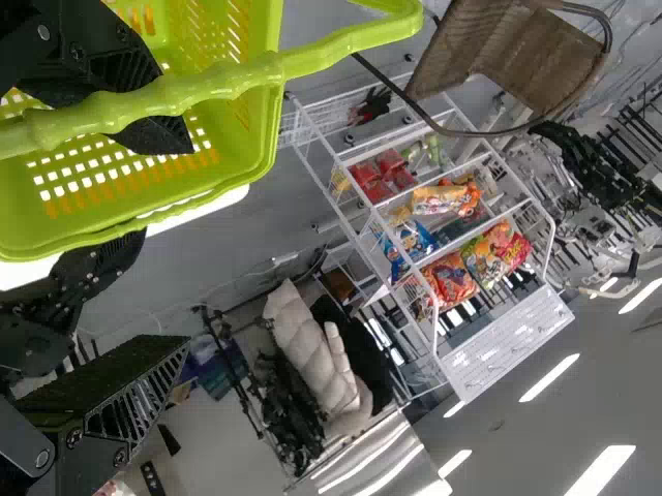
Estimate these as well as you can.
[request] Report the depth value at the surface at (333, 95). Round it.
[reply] 1.9 meters
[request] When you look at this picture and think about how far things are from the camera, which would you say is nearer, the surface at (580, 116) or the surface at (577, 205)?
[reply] The surface at (577, 205)
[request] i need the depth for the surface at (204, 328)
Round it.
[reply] 3.7 meters
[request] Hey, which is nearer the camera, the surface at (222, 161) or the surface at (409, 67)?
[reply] The surface at (222, 161)
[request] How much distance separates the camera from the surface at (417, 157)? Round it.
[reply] 1.9 meters
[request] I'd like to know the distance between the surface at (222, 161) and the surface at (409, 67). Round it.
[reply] 1.9 meters
